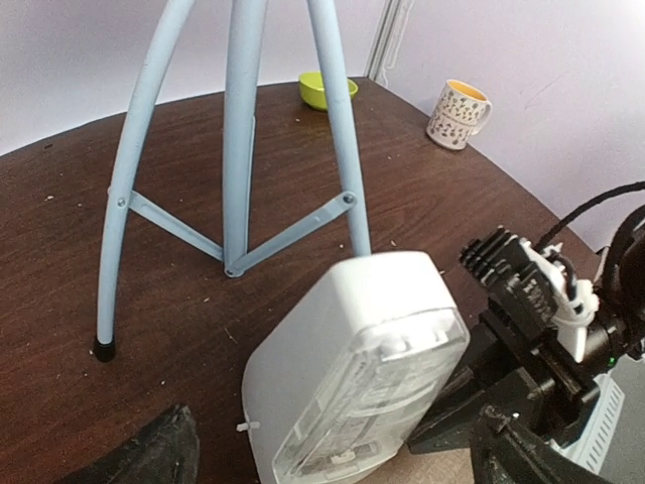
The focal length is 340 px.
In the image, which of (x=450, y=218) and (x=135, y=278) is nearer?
(x=135, y=278)

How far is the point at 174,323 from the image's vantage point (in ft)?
0.912

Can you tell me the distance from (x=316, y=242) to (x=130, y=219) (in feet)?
0.717

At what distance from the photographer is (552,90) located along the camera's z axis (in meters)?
0.524

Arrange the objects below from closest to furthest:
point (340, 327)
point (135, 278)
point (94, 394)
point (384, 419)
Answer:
point (340, 327) → point (384, 419) → point (94, 394) → point (135, 278)

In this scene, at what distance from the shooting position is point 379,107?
26.69 inches

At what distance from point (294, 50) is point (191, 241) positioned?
0.586m

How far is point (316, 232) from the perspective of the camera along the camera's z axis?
15.36 inches

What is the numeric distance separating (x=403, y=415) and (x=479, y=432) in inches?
1.70

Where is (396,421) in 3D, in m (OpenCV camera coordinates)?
(0.027, 0.071, 0.128)

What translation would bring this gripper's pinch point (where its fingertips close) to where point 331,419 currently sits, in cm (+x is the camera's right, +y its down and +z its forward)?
(-0.1, 0.7, 1.8)

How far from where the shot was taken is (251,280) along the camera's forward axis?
32.7 cm

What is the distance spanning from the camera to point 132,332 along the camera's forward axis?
26.1 cm

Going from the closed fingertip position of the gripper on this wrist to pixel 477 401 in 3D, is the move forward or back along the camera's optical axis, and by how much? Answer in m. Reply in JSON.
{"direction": "forward", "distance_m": 0.064}

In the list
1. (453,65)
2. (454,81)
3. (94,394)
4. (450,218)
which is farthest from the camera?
(453,65)

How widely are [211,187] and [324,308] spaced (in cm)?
34.3

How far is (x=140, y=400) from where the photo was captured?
0.226 m

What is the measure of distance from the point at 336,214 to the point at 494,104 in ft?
2.065

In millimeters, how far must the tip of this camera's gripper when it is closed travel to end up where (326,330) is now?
31

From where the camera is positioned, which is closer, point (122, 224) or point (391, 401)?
point (391, 401)

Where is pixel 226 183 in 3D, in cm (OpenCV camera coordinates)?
(-7.3, -4.8, 22.5)

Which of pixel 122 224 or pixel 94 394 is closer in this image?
pixel 122 224

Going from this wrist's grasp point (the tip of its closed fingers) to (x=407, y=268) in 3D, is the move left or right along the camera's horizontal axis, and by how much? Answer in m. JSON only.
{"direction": "right", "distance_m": 0.023}

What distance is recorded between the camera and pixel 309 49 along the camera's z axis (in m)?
0.672

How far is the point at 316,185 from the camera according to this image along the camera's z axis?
44.9 centimetres

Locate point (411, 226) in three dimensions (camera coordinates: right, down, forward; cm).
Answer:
(10.5, -3.4, 43.6)

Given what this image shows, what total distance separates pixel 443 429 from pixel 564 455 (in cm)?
23.7
